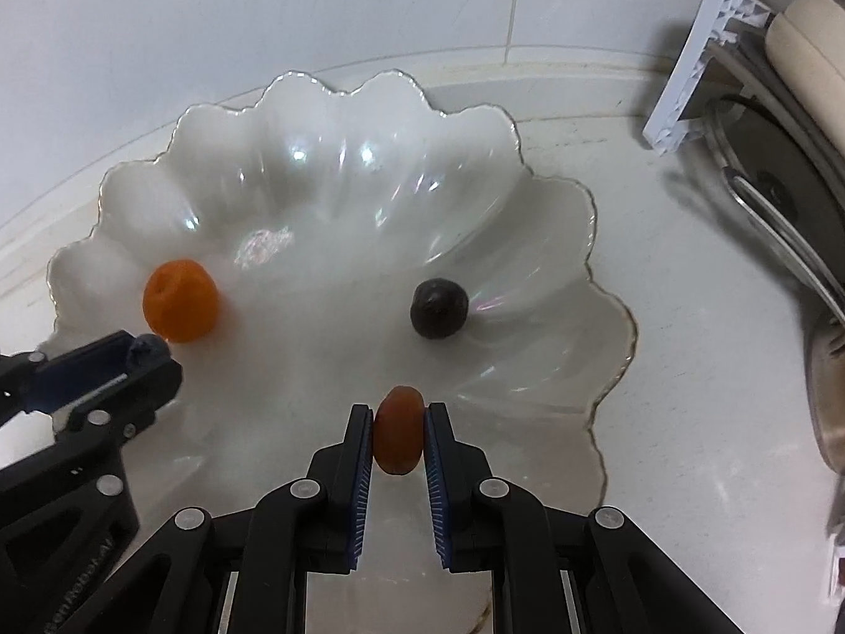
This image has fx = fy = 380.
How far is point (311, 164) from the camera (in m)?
0.21
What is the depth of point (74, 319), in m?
0.16
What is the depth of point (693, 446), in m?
0.17
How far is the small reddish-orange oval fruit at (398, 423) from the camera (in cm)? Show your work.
Physical size ≈ 2.9 cm
Endpoints: (397, 475), (400, 385)
Size in pixels = sqrt((400 - 397)^2 + (475 - 385)^2) = 90 px
Depth = focal length * physical size / size in pixels = 380 * 2.9 / 90 = 12.2 cm
